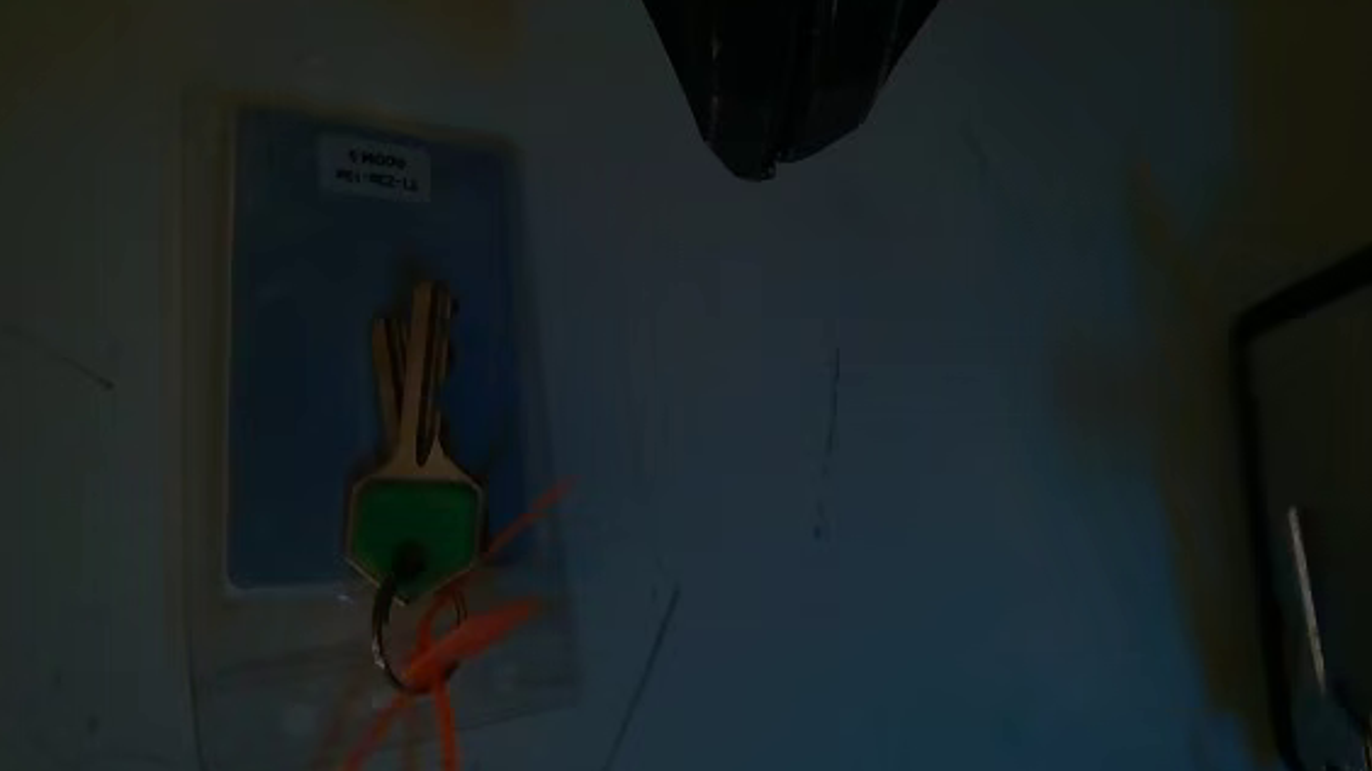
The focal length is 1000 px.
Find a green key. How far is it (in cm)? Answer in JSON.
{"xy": [417, 511], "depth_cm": 16.0}
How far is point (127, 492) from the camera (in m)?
0.149
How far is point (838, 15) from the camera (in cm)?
7.9
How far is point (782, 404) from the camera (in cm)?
20.2
